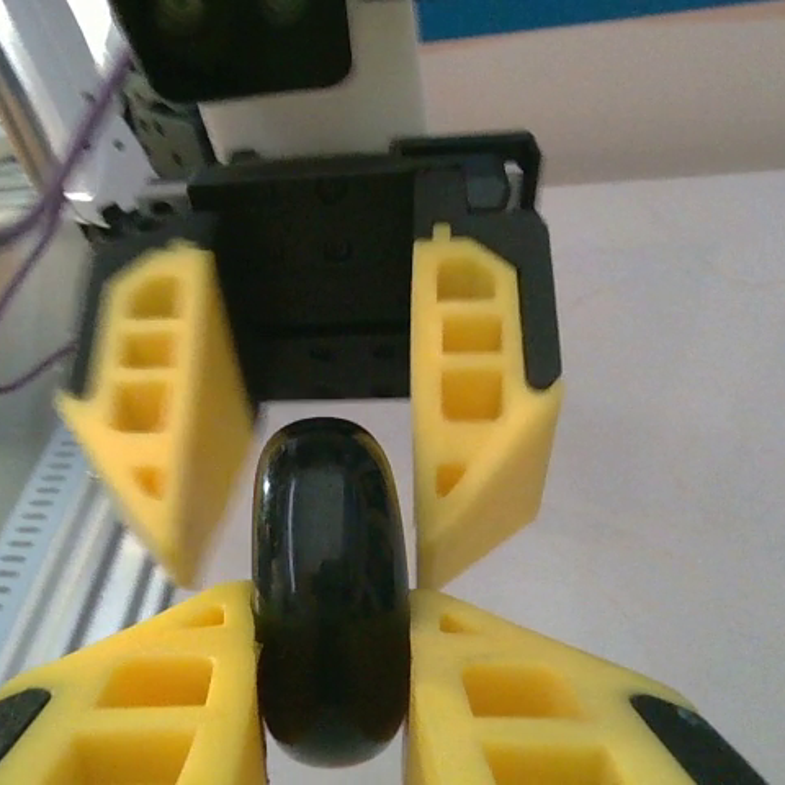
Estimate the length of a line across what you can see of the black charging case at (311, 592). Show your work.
True size ≈ 1.9 cm
Endpoints: (254, 595), (408, 588)
Size in pixels = √((408 − 254)² + (595 − 588)²) = 154 px
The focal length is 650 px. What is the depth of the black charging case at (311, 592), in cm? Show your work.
Depth = focal length × true size / size in pixels = 650 × 1.9 / 154 = 8.0 cm
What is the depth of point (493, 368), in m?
0.110
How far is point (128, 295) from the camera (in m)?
0.126
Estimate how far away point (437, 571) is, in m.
0.103
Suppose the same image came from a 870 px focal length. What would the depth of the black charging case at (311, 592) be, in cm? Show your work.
Depth = focal length × true size / size in pixels = 870 × 1.9 / 154 = 10.7 cm
